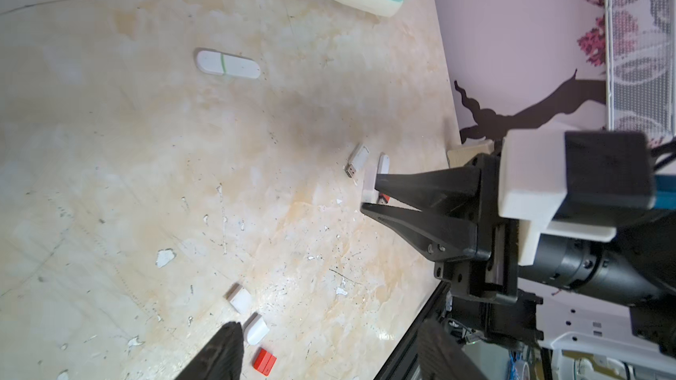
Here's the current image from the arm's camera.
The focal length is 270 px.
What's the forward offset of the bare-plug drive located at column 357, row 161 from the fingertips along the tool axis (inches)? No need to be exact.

11in

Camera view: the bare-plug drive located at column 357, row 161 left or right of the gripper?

right

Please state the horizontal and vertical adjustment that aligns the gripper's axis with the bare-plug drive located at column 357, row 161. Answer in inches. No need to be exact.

right by 2in, down by 2in

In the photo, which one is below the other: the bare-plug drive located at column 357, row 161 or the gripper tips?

the gripper tips

